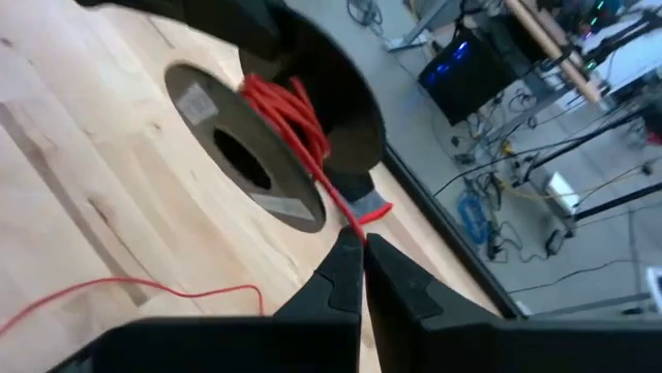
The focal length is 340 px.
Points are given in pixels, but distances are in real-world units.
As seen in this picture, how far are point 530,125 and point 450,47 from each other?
2.788 ft

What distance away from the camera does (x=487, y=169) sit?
2.380m

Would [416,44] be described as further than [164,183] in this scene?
Yes

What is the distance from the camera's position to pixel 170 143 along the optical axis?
1.068ft

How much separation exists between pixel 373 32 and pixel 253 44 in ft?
8.387

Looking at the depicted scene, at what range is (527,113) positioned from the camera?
91.47 inches

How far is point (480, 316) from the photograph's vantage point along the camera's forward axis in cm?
5.8

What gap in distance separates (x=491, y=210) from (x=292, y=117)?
2269 millimetres

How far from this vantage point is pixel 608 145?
334.7 cm

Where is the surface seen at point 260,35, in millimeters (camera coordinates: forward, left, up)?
(107, 23, 49)

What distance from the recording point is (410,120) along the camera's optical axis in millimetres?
2115

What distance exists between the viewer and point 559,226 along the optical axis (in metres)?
2.463

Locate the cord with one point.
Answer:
(340, 197)

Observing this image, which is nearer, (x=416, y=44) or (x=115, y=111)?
(x=115, y=111)

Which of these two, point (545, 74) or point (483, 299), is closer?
point (483, 299)

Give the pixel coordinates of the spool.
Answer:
[233,154]

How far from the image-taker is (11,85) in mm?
272

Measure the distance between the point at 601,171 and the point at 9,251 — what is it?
4330 mm

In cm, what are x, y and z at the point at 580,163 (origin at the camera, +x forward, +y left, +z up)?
(325.1, -243.1, 24.4)
